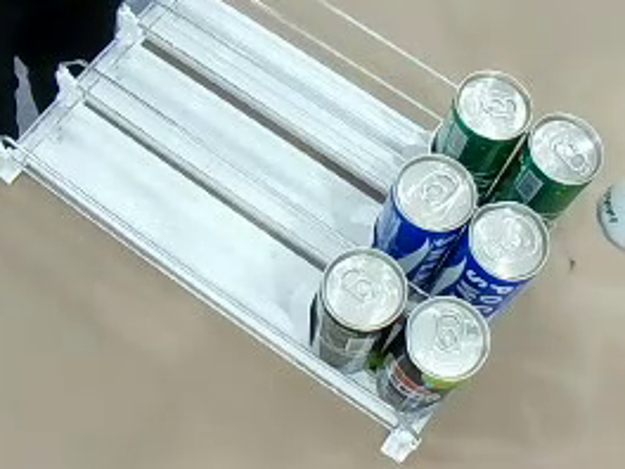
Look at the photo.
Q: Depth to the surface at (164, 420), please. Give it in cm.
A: 58.4
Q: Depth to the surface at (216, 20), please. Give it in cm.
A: 69.9
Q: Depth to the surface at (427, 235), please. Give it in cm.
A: 50.5
